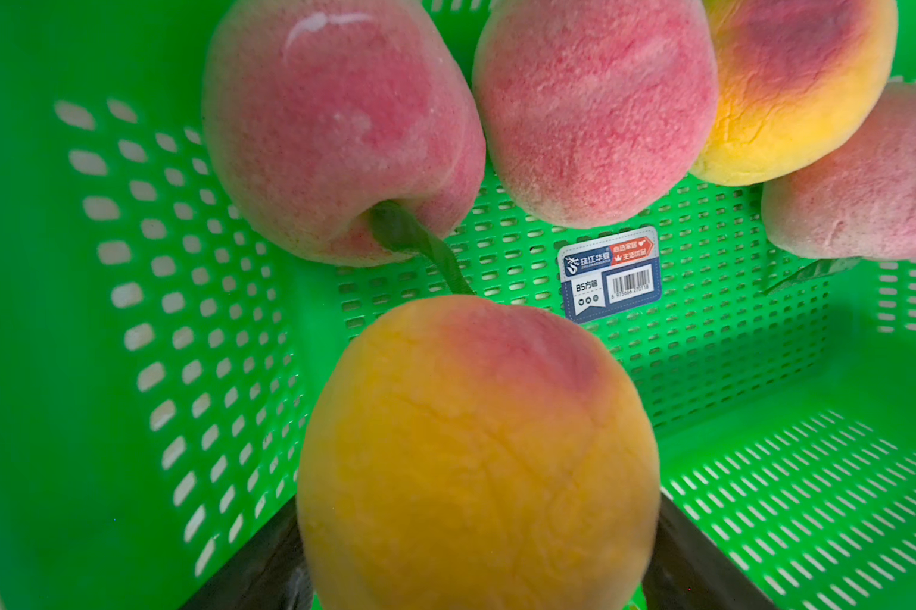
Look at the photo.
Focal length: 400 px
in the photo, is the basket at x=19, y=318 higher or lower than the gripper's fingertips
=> higher
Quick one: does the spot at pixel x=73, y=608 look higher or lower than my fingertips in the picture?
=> lower
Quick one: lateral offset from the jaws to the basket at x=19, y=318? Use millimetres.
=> 67 millimetres left
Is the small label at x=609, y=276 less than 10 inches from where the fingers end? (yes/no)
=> yes
